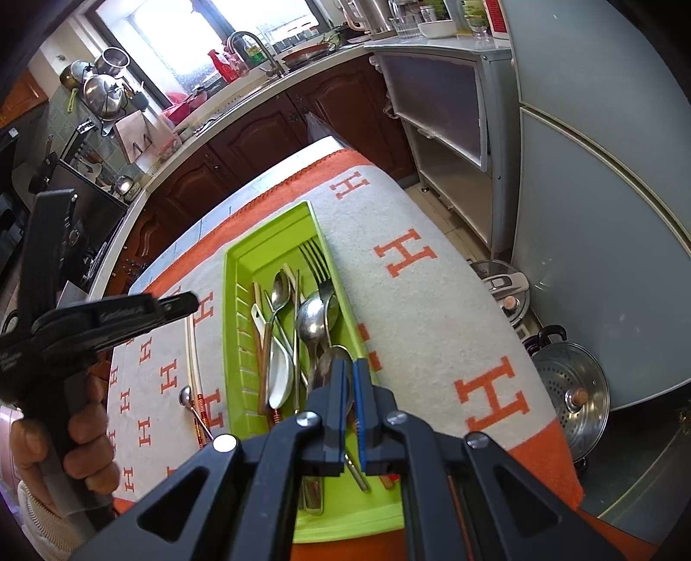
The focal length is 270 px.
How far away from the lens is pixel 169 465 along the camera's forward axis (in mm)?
230

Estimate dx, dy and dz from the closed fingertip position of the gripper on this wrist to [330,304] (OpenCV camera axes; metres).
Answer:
(-0.015, -0.030, 0.096)

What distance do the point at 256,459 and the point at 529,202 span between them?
2.198 feet

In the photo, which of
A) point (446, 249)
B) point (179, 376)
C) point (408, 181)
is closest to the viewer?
point (446, 249)

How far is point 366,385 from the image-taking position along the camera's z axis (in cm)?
10.0

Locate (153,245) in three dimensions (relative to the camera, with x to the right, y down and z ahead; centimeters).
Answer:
(-75.2, -20.3, 81.4)

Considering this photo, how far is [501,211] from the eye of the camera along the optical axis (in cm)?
62.7

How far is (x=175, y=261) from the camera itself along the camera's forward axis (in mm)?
461

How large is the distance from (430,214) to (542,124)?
31.13 inches

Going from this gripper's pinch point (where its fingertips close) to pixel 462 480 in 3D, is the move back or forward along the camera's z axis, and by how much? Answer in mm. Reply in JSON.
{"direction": "back", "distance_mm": 70}

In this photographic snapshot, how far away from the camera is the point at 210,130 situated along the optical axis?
76.5 centimetres

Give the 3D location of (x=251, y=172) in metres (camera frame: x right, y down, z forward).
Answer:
(-0.397, -0.527, 0.972)

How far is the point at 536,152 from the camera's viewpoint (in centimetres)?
36.0

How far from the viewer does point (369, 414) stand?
82mm

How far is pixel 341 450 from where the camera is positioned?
0.231ft

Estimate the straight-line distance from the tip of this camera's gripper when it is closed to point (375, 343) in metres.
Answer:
0.087

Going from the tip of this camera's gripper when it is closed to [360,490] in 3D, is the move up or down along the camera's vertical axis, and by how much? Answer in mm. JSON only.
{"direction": "down", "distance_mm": 104}

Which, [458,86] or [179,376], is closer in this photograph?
[179,376]

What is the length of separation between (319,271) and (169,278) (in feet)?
1.232

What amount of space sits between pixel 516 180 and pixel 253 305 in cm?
66.9

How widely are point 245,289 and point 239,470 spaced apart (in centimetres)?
24.9

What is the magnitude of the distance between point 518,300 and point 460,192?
1.416ft

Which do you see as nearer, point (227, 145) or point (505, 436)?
point (505, 436)

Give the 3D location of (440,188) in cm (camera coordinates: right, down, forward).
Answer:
(39.0, -45.5, 98.4)

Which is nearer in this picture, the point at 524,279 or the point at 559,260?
the point at 559,260

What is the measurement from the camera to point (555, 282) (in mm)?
510

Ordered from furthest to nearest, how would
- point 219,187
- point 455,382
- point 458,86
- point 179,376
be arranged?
1. point 219,187
2. point 458,86
3. point 179,376
4. point 455,382
